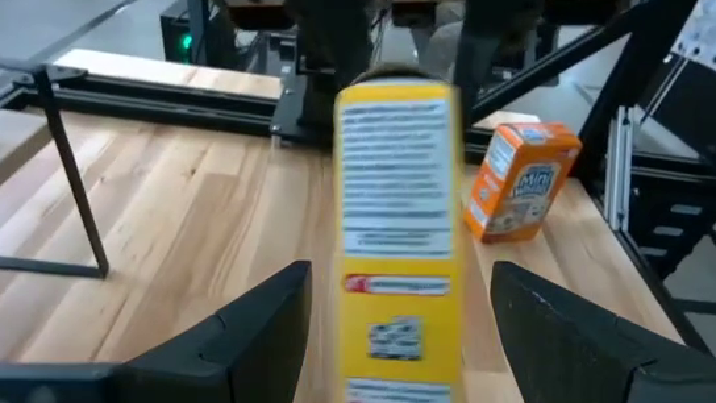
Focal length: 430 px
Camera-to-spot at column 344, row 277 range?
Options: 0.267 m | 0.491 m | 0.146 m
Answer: 0.146 m
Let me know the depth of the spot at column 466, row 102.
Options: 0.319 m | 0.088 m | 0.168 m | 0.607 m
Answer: 0.168 m
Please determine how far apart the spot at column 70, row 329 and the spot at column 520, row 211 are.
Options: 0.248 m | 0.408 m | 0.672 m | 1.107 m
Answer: 0.408 m
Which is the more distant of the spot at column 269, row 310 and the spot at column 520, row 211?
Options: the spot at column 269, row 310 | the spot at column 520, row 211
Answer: the spot at column 520, row 211
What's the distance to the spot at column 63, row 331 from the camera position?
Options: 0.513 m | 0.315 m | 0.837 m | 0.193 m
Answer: 0.315 m
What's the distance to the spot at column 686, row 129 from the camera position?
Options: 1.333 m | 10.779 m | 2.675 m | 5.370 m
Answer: 2.675 m
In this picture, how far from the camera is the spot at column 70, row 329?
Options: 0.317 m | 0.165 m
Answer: 0.317 m
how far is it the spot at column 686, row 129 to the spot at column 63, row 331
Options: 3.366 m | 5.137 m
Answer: 3.366 m
